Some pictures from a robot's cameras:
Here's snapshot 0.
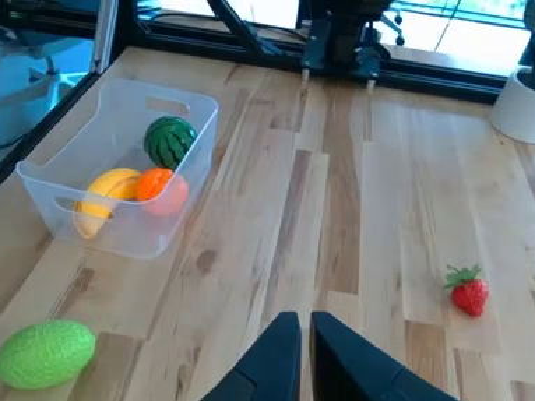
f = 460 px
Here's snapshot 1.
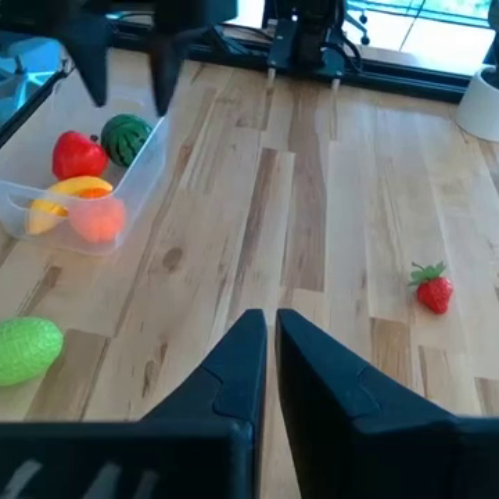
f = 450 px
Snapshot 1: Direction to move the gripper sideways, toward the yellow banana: left.
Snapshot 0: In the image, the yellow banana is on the left.
